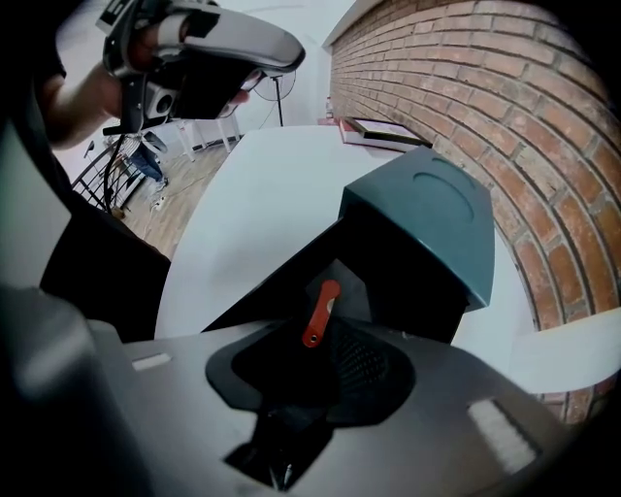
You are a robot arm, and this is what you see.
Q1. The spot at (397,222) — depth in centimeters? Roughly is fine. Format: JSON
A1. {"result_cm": 10}

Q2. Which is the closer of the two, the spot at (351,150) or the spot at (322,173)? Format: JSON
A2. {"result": "spot at (322,173)"}

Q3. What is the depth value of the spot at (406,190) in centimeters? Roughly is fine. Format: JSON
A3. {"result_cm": 12}

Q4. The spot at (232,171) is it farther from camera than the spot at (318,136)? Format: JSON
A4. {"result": false}

